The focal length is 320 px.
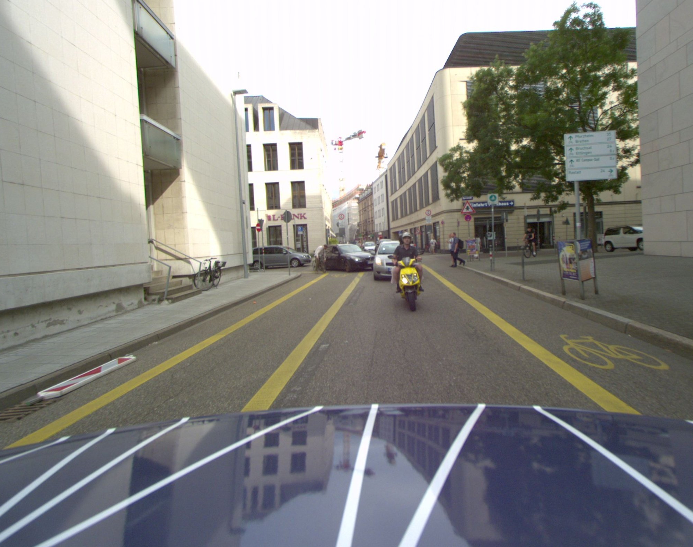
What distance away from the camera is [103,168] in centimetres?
740

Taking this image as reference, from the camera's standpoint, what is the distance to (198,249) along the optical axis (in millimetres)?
11330

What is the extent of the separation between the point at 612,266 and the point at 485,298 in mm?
6711

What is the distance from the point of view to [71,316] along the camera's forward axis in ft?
22.4

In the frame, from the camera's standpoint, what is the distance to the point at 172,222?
10.6 m

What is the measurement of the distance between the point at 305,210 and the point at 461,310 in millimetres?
24546

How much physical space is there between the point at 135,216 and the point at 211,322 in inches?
132

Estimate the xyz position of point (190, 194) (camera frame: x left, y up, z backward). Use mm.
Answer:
(5145, 2662, -10865)

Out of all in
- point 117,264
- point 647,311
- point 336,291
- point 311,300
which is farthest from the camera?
point 336,291

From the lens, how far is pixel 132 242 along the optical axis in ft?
27.1

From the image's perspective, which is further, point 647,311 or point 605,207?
point 605,207

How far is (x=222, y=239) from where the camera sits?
13227 mm

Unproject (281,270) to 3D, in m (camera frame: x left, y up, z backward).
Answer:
(4.39, 0.31, -22.36)

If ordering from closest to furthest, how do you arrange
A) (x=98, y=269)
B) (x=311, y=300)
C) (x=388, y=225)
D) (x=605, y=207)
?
(x=98, y=269) → (x=311, y=300) → (x=605, y=207) → (x=388, y=225)

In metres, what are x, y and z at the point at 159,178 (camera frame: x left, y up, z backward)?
(5.91, 3.07, -10.48)

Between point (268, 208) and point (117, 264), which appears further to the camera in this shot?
point (268, 208)

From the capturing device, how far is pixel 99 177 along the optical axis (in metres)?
7.29

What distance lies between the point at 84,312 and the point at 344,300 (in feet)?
18.8

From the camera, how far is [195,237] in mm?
11118

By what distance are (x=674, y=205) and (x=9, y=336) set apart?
18792 mm

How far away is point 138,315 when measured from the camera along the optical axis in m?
8.53

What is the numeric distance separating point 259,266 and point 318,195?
1034 cm

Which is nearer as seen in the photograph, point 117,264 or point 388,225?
point 117,264
